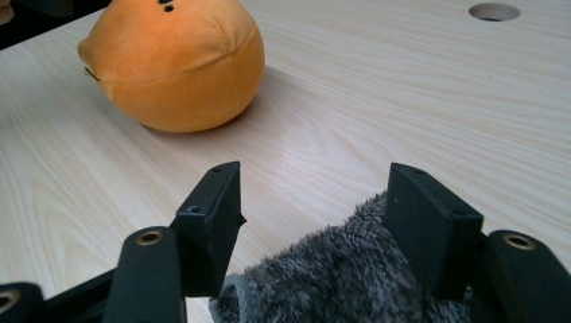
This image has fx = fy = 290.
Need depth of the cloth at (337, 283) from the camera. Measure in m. 0.114 m
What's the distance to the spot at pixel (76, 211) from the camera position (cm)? 21.2 cm
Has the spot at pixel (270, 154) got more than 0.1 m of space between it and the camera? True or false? true
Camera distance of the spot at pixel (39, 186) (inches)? 9.3 in
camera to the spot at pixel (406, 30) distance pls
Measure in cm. 32.3 cm
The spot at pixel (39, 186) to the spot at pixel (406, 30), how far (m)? 0.383 m
